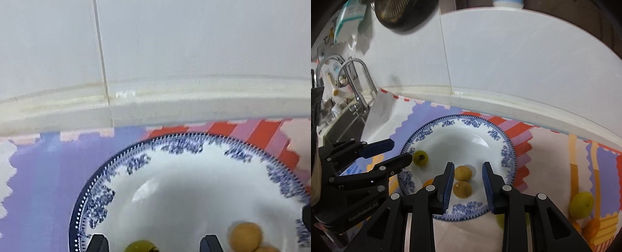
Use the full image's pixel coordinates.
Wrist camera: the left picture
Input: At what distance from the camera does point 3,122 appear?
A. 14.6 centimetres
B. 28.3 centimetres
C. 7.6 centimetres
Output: B
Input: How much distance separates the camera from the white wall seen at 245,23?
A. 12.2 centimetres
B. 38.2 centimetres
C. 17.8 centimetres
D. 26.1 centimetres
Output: D
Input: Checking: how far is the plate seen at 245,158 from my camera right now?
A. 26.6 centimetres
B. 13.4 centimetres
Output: A
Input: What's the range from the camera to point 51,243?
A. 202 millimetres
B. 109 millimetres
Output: A
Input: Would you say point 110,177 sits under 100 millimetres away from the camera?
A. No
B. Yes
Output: A
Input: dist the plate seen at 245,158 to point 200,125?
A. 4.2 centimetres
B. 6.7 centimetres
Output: B
